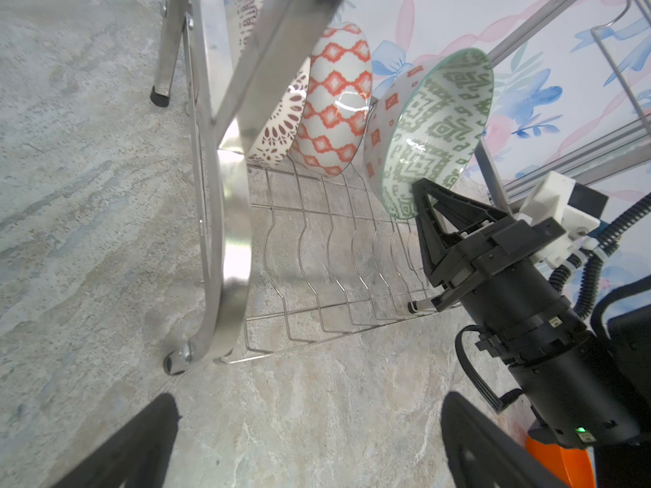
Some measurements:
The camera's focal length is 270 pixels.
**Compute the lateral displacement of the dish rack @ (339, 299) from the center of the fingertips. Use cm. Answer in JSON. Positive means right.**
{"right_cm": 3.7}

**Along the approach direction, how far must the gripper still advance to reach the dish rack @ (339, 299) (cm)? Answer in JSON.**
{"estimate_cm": 19.6}

